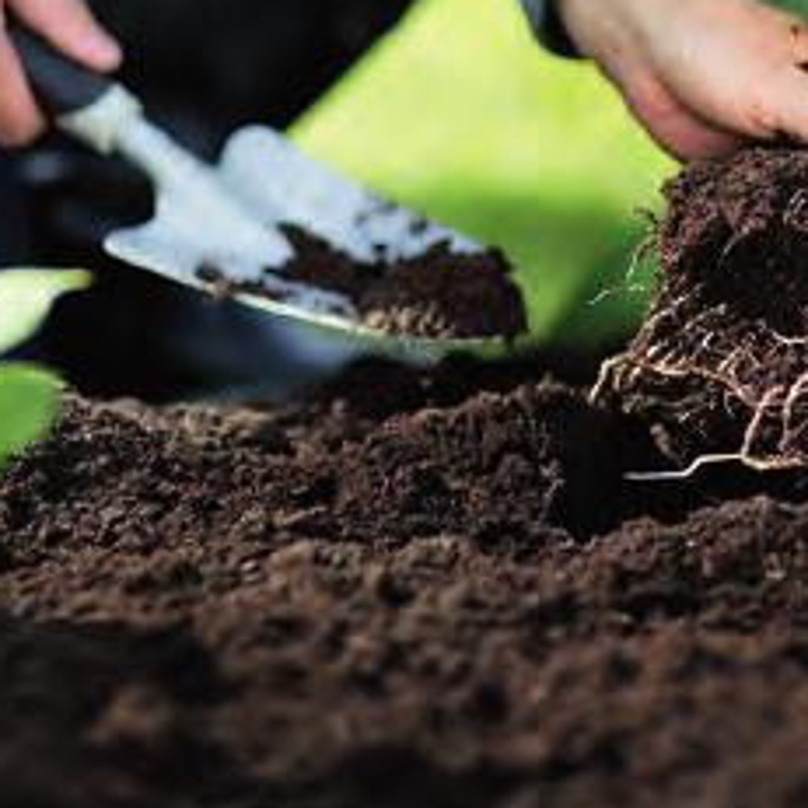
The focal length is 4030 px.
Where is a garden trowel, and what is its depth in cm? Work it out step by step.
Position in the image: (236, 204)
Opposite edges: (12, 36), (480, 337)
Size in pixels = √((480 − 12)² + (337 − 36)²) = 556 px
True size ≈ 23.3 cm
Depth = focal length × true size ÷ size in pixels = 4030 × 23.3 ÷ 556 = 168.9 cm
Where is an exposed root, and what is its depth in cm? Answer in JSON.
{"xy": [792, 327], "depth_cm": 148.3}
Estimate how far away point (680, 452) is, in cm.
152.5
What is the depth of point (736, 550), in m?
1.371
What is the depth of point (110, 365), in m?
1.989
